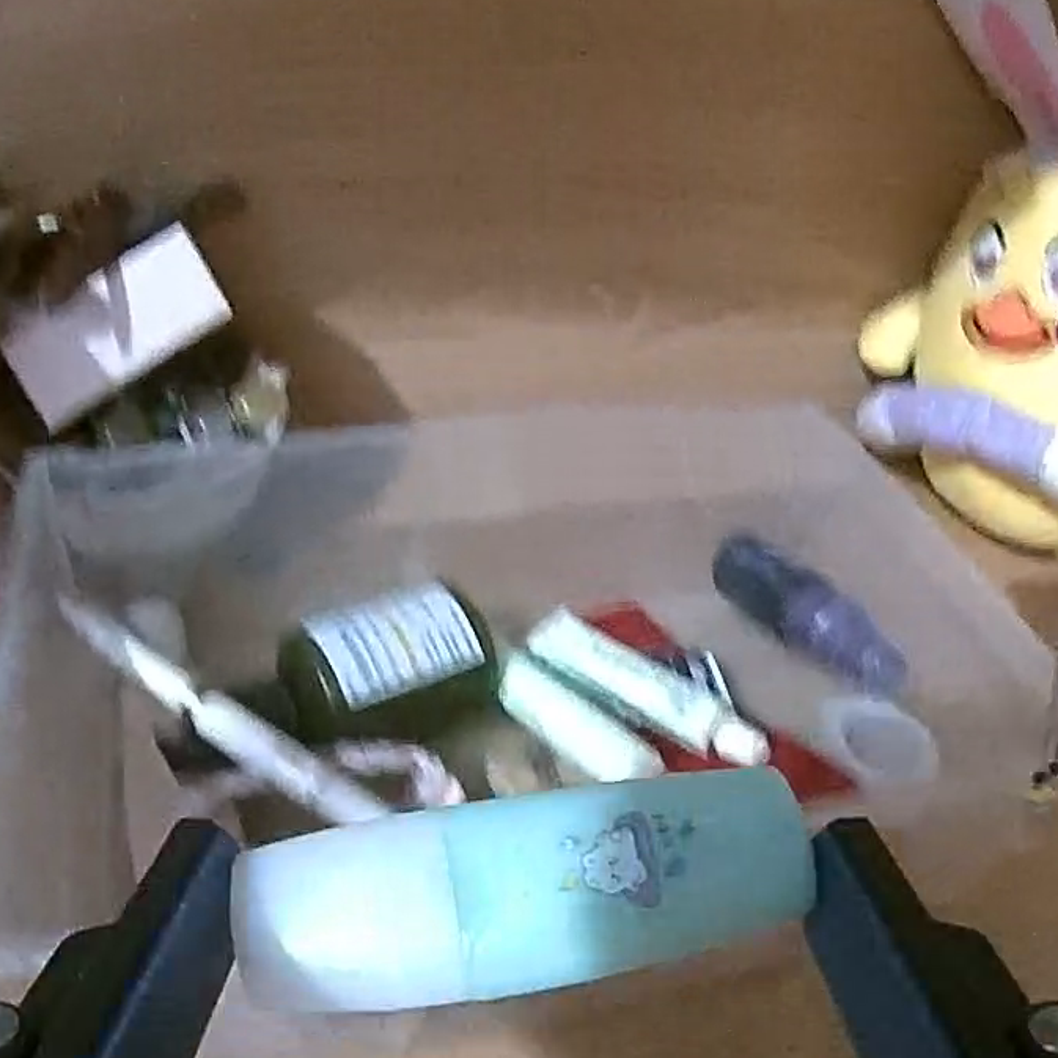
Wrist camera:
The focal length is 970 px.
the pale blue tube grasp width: 2 centimetres.
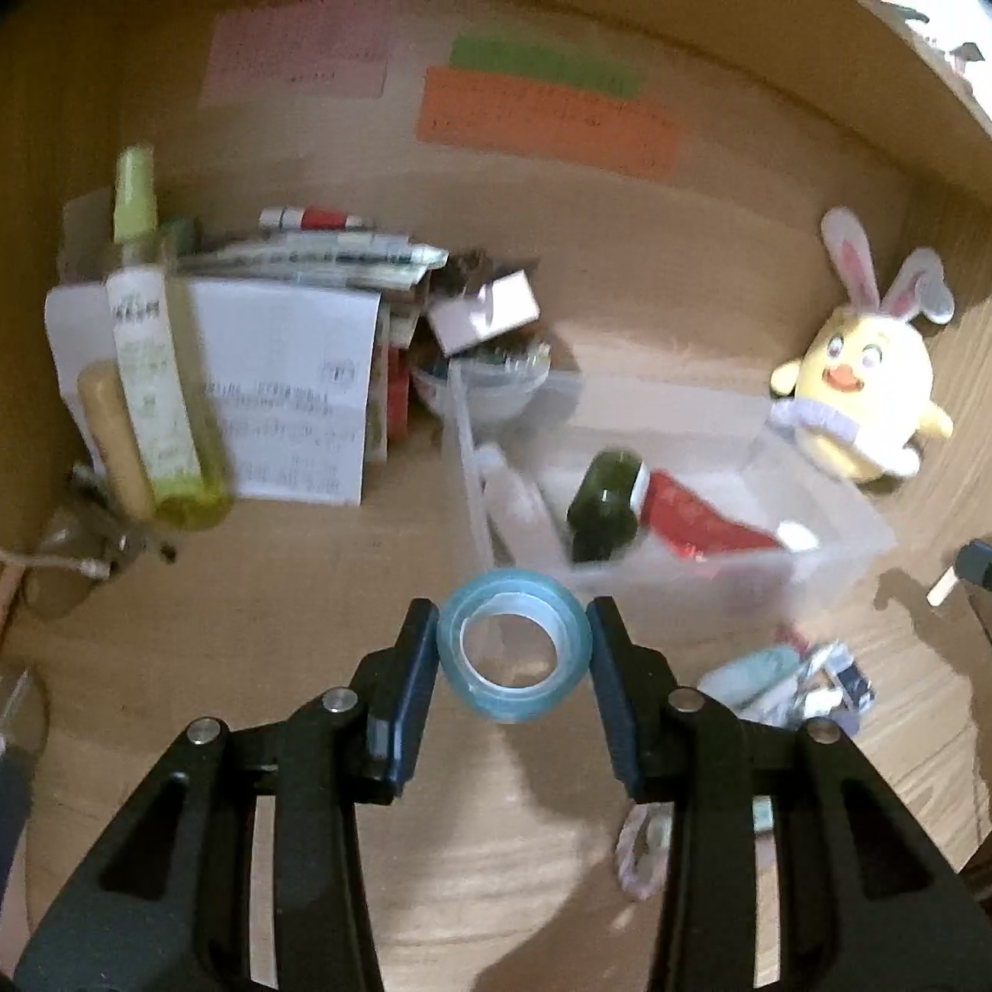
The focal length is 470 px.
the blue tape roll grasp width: 4 centimetres.
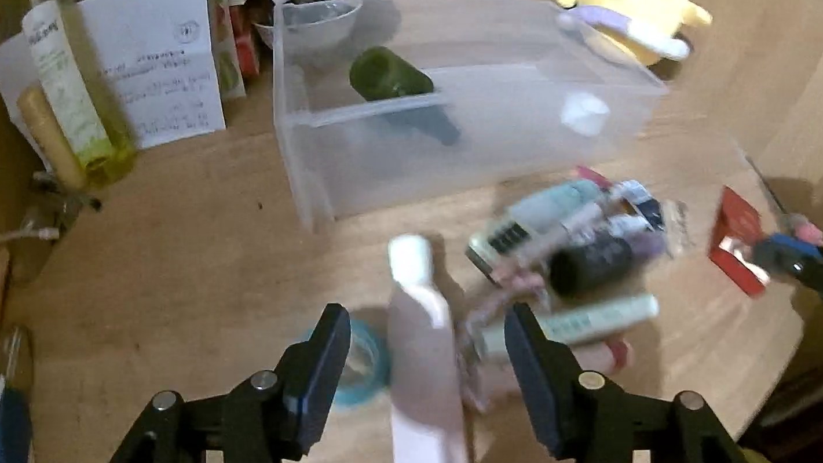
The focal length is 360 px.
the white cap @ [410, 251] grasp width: 2 centimetres.
